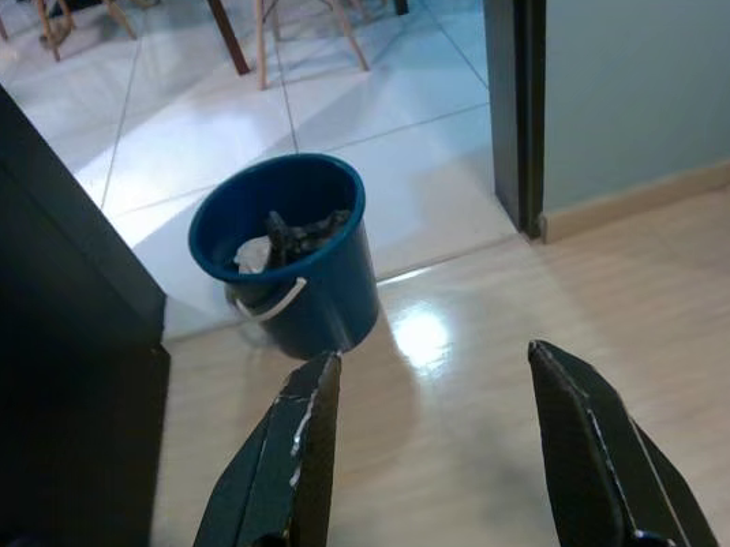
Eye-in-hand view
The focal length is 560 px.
Nearer to camera: the point at (319,412), or the point at (711,60)?
the point at (319,412)
Is the point at (662,465) or is the point at (621,195) the farther one from the camera?
the point at (621,195)
From the viewpoint of this shot, is the point at (710,186) under 700 mm away? Reply YES or NO.
NO
Ranking the point at (295,464) and the point at (45,201) by distance from the camera, which comes out farther?
the point at (45,201)
Please compute the straight-line distance between the point at (710,186) and the point at (711,60).
279 mm
